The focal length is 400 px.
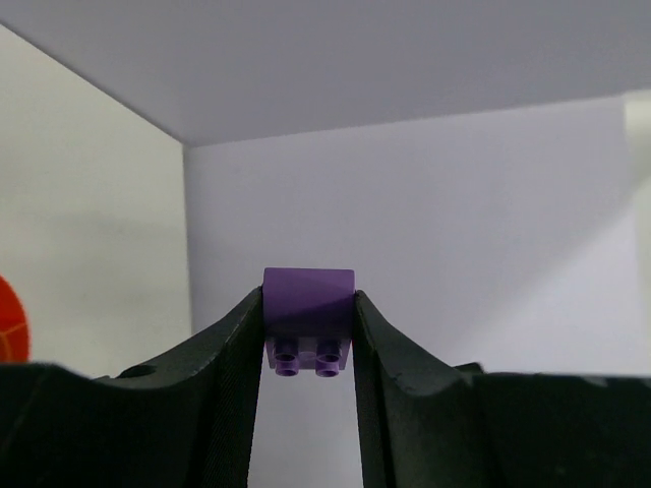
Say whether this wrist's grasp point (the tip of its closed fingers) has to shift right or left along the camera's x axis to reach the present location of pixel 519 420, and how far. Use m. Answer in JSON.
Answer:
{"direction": "right", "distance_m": 0.022}

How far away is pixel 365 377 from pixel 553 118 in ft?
2.673

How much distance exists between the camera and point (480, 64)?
58.6 cm

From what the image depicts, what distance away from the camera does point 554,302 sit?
726 mm

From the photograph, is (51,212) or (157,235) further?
(157,235)

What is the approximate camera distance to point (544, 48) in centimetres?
55.1

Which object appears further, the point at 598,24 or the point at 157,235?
the point at 157,235

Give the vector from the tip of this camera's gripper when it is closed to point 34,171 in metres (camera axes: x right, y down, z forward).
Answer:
(-0.321, -0.103, 0.295)

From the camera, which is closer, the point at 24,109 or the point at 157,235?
the point at 24,109

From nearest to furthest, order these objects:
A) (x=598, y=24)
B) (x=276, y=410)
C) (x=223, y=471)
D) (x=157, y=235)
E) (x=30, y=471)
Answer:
(x=30, y=471)
(x=223, y=471)
(x=598, y=24)
(x=157, y=235)
(x=276, y=410)

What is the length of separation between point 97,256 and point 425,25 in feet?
1.707

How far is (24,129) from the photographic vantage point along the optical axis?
0.436 m

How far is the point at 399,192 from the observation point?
2.559 ft

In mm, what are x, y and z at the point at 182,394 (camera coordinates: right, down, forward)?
(-22, 23, 61)

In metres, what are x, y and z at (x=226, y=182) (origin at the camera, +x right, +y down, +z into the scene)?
(-0.204, -0.134, 0.831)

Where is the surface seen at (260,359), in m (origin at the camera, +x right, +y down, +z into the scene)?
(-0.021, 0.037, 0.130)

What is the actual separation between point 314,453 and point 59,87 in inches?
29.40

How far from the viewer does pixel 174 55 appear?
50.5 centimetres

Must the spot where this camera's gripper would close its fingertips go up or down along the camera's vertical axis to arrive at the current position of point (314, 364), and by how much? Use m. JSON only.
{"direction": "down", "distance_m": 0.029}

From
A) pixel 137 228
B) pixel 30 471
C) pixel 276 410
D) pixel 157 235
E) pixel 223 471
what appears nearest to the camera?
pixel 30 471

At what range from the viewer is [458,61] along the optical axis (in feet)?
1.874

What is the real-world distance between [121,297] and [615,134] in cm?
88.4

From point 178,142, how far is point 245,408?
2.554 feet

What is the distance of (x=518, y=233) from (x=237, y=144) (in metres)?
0.583

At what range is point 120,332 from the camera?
571mm

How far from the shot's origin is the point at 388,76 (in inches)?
23.77

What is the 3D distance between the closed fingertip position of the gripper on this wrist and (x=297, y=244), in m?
0.658
